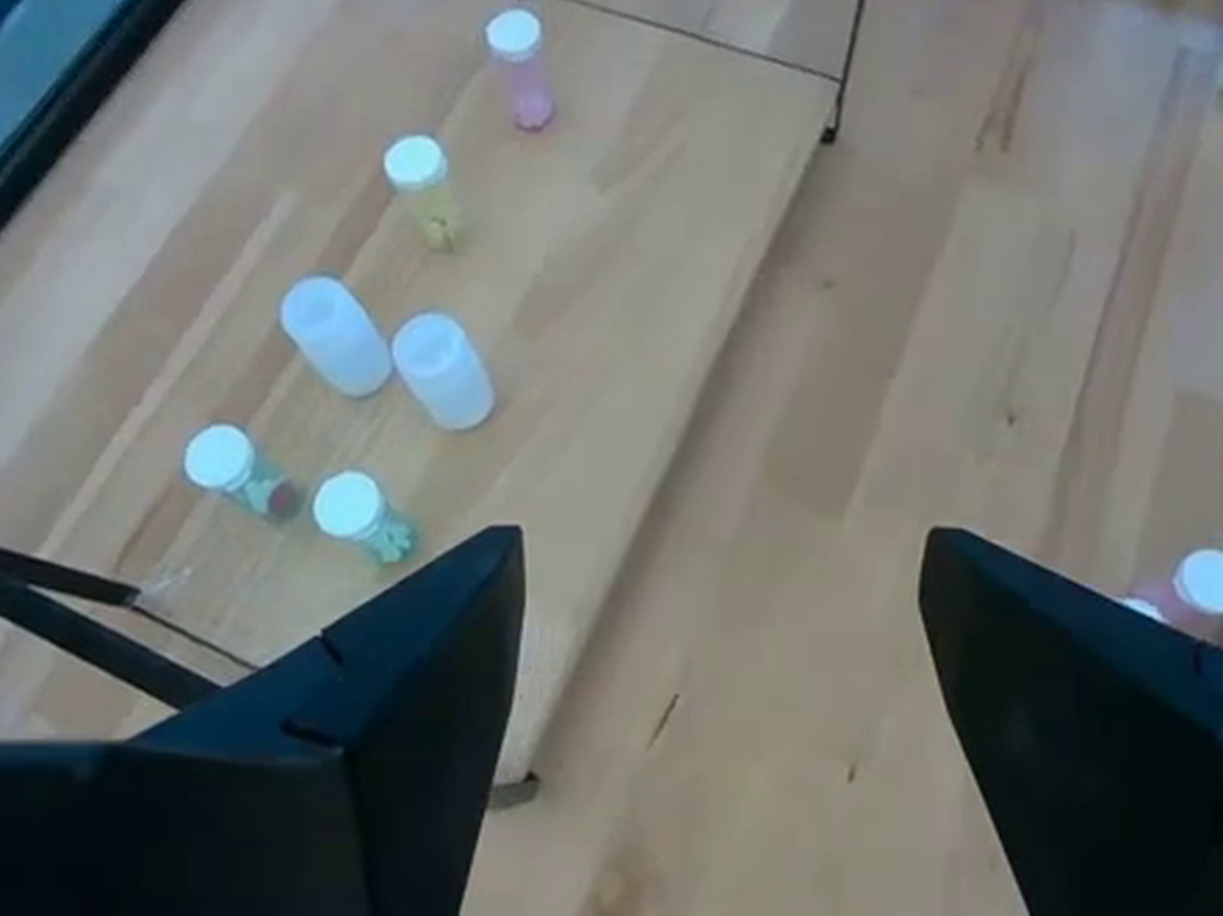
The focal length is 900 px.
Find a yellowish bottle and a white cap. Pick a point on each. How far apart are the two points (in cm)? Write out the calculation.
Yellowish bottle: at (413, 156), depth ≈ 41.6 cm
White cap: at (222, 455), depth ≈ 36.5 cm
Gap across the image ≈ 15.2 cm
Depth gap = 41.6 - 36.5 = 5.1 cm
Distance = sqrt(gap across the image^2 + depth gap^2) = sqrt(15.2^2 + 5.1^2) = 16.0 cm
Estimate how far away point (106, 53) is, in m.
0.569
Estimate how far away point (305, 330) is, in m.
0.387
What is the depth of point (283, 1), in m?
0.601
